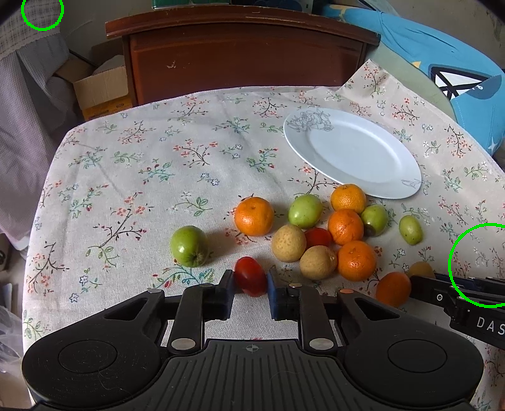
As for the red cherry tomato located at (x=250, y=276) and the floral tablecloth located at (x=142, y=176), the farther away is the floral tablecloth.
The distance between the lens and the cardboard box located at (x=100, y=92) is 36 cm.
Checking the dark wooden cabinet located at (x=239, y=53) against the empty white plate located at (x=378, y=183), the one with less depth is the empty white plate.
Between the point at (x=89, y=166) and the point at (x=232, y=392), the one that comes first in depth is the point at (x=232, y=392).
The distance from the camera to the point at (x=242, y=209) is 19 cm.
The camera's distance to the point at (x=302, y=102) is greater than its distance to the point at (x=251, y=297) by 21 cm.
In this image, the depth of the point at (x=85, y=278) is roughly 15 cm.
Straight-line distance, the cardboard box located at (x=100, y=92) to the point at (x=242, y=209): 44 cm.
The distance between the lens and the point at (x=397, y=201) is 24 cm.
